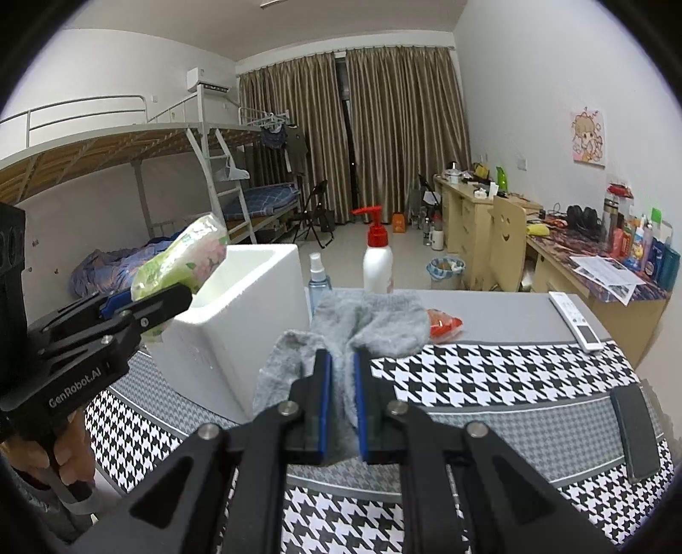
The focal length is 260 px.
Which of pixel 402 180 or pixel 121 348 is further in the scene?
pixel 402 180

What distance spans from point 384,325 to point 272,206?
3.22 m

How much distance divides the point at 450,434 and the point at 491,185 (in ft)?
6.39

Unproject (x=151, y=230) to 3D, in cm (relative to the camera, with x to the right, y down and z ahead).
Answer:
(-193.9, -60.7, 210.4)

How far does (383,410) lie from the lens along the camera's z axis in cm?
7.5

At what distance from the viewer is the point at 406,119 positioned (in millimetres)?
2968

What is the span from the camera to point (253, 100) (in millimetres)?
3143

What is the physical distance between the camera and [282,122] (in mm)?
2557

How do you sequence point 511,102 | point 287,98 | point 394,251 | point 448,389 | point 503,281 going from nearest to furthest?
point 448,389 → point 503,281 → point 511,102 → point 394,251 → point 287,98

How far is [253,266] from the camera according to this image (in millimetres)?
348

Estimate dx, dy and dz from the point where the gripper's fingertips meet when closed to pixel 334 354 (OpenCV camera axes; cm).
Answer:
(-0.4, -0.7, -1.2)

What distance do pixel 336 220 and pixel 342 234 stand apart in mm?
513

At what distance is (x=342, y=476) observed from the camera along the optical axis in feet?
0.70

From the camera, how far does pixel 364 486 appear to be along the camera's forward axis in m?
0.20

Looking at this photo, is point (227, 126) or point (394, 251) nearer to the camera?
point (227, 126)

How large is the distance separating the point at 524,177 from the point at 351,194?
2.59 m

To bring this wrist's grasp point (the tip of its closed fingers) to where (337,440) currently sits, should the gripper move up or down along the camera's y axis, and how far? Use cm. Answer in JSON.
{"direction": "down", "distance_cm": 2.6}

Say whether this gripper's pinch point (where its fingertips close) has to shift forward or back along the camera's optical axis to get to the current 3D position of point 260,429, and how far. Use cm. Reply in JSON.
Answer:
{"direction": "back", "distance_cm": 6.5}

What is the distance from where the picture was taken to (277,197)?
3.24 m

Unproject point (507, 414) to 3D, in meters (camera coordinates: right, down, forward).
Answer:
(0.200, 0.149, 0.240)

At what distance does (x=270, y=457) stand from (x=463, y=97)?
163.49 inches

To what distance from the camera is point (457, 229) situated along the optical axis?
242.8 centimetres

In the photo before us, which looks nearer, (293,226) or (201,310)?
(201,310)

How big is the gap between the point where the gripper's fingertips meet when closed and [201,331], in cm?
13.2

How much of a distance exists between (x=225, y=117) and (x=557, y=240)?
13.624 feet

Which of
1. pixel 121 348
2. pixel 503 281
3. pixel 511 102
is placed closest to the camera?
pixel 121 348

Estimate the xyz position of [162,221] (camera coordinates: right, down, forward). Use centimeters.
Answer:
(-192.0, -73.8, 225.2)
